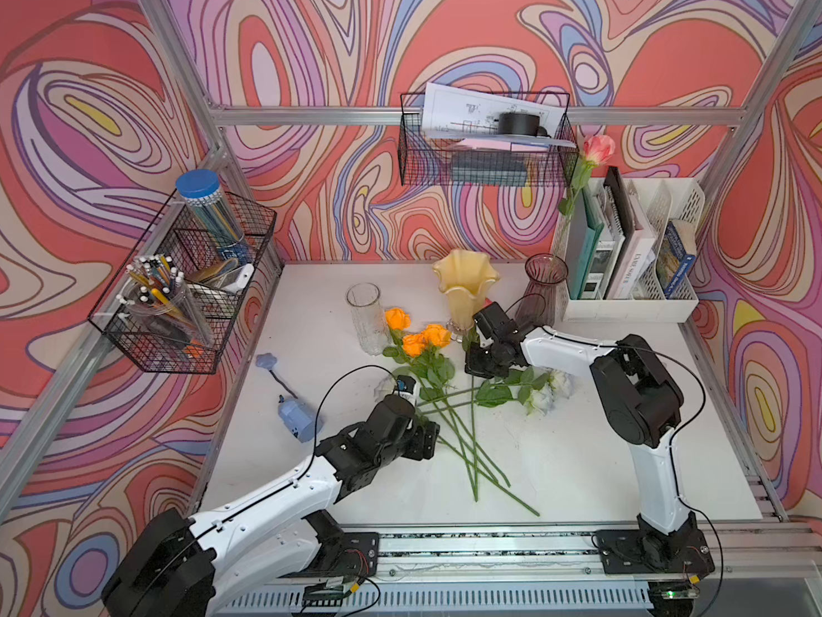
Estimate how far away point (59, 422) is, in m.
0.546
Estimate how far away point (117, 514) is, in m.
0.681
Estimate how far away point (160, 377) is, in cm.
78.3
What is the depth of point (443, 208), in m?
1.132
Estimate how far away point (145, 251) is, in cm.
72.6
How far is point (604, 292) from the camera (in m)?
1.019
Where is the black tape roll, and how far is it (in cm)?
(525, 124), 83.7 cm
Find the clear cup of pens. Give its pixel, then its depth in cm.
(155, 288), 57.5 cm
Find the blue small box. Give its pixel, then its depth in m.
(673, 264), 1.030 m
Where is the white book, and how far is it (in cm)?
(641, 247), 91.6 cm
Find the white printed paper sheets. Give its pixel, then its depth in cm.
(446, 110), 86.9 cm
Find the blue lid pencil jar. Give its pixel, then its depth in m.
(204, 189), 0.703 m
